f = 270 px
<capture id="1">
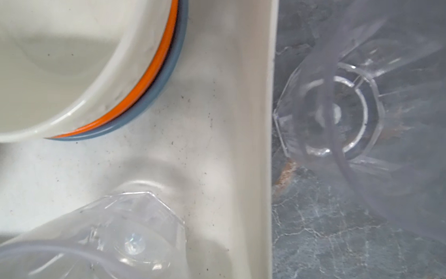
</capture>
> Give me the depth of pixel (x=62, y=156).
Around 15.9 cm.
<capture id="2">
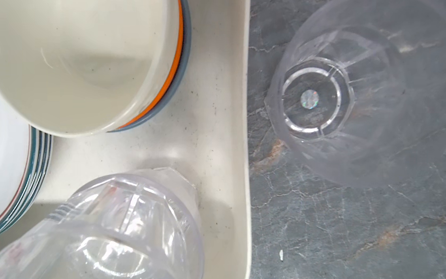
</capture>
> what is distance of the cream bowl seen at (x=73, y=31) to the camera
Around 16.9 cm.
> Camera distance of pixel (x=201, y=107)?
Around 21.5 cm.
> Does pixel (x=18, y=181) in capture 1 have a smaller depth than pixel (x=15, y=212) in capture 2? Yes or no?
Yes.
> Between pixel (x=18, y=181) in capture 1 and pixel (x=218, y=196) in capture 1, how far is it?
Around 13.1 cm.
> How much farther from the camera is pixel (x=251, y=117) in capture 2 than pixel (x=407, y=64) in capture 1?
3.8 cm.
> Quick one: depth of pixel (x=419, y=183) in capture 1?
Around 18.3 cm.
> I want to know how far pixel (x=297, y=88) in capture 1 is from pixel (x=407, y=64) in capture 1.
Around 6.8 cm.
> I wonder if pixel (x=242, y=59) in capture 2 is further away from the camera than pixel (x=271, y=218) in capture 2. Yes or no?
No.
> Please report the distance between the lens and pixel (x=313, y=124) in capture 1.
Around 17.7 cm.
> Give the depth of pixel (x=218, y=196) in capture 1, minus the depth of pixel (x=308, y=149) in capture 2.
-5.5 cm.
